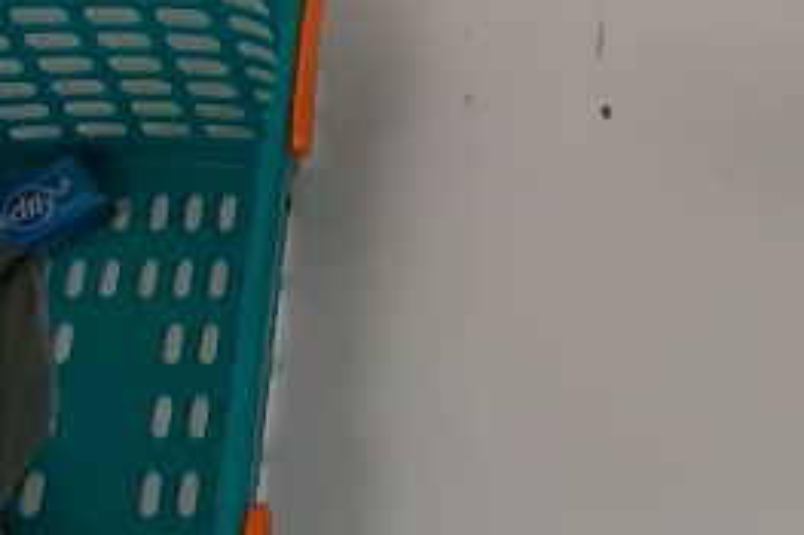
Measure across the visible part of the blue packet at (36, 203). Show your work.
Real span ≈ 4.3 cm
Edge pixels: (24, 173), (54, 247)
Apparent span = sqrt((54 - 24)^2 + (247 - 173)^2) = 80 px
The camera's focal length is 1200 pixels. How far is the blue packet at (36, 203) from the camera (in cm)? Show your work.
Distance from the camera = focal length * real span / apparent span = 1200 * 4.3 / 80 = 64.5 cm
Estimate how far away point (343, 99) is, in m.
0.505
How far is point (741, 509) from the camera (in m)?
0.430
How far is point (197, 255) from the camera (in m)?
0.620
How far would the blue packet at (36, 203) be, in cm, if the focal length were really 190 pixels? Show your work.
Distance from the camera = focal length * real span / apparent span = 190 * 4.3 / 80 = 10.2 cm
